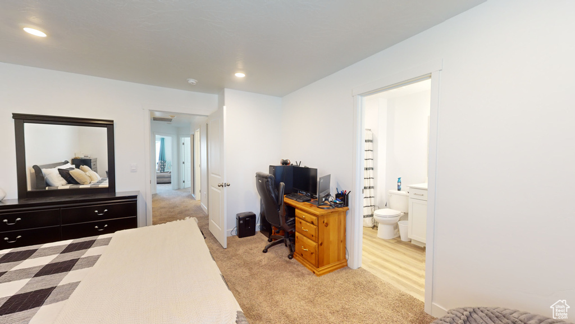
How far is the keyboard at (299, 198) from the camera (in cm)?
304.7
